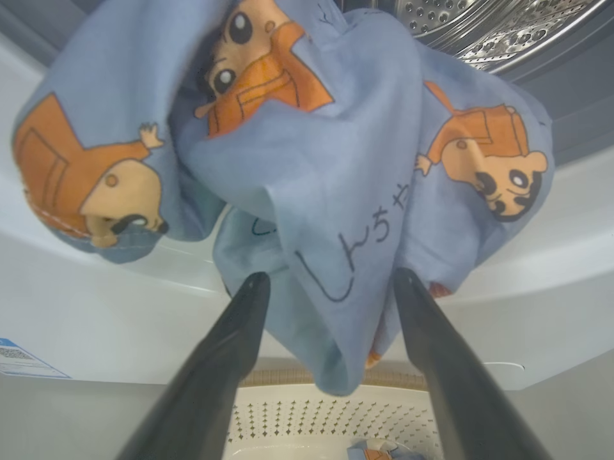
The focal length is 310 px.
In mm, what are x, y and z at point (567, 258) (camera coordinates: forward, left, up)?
(168, -152, -17)

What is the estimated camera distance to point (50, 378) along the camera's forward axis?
0.32 m

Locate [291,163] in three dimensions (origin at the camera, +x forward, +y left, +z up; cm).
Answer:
(8.1, 0.4, 1.7)

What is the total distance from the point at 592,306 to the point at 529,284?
7.0 centimetres

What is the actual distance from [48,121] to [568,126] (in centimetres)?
18.1

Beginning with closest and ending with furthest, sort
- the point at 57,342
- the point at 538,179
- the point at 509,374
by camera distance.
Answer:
the point at 538,179 → the point at 57,342 → the point at 509,374

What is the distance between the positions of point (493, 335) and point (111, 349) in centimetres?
29.8

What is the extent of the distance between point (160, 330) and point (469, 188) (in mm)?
216

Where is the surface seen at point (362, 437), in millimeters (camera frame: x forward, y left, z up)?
(332, -59, -221)

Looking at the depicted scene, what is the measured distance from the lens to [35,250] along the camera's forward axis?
158 millimetres

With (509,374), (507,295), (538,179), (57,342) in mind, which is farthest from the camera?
(509,374)

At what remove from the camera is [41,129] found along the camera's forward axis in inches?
3.23

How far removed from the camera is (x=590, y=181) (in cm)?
13.7

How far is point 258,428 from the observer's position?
0.31 m

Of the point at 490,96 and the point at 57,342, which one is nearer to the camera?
the point at 490,96

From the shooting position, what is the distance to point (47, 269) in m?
0.17

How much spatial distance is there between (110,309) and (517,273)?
249 mm

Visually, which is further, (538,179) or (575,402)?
(575,402)

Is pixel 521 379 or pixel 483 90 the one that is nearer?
pixel 483 90

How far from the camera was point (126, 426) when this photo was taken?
0.33 m

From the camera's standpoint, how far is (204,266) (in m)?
0.19

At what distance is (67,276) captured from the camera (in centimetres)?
17.4

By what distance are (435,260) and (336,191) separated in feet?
0.16
